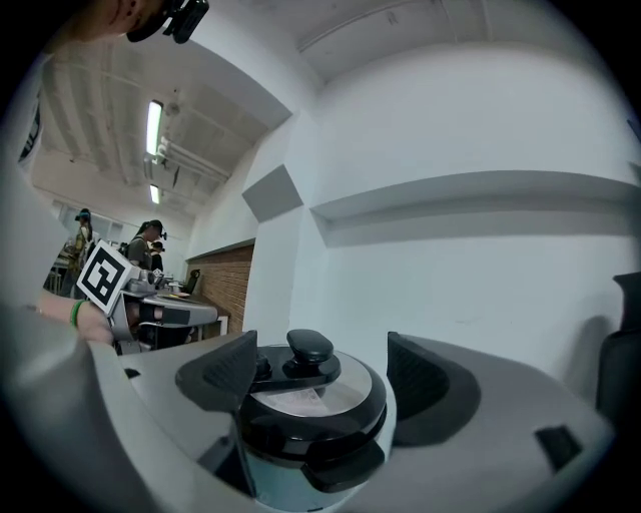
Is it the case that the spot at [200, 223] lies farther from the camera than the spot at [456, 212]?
yes
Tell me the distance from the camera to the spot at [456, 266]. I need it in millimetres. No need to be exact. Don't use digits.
four hundred seven millimetres
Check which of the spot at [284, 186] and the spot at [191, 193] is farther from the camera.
the spot at [191, 193]
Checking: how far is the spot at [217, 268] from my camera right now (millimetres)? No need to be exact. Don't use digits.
one thousand seven hundred seventy-four millimetres
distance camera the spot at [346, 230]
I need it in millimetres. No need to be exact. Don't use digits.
seven hundred seven millimetres
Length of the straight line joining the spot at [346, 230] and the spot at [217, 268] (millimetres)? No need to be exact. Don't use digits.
one thousand eight hundred thirty millimetres
